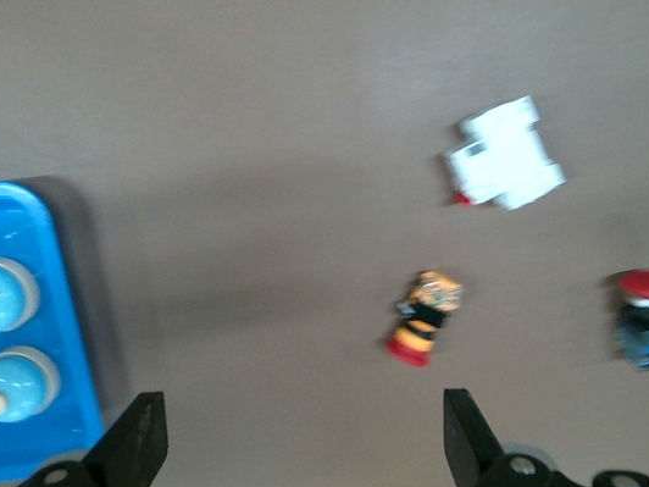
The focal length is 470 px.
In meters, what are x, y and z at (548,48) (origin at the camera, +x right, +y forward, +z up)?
(0.178, 0.362, 0.155)

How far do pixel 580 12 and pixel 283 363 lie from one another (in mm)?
382

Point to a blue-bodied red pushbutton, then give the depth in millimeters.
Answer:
(648, 317), 379 millimeters

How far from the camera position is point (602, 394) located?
0.433 m

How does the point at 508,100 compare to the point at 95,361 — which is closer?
the point at 508,100

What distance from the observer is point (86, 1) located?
365 millimetres

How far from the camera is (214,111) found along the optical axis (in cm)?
38.2

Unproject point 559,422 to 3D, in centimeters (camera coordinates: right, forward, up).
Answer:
(22.1, 44.2, -16.9)

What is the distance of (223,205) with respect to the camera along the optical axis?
0.400m

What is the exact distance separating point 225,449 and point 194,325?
12.9 cm

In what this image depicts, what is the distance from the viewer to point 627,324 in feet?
1.302

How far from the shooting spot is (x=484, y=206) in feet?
1.294

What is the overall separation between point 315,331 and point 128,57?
0.276 m

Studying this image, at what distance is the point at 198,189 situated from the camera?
1.305ft

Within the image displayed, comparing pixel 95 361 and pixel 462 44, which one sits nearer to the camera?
pixel 462 44

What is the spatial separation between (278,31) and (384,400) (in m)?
0.335

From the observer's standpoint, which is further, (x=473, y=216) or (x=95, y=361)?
(x=95, y=361)

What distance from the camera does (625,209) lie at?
1.280ft
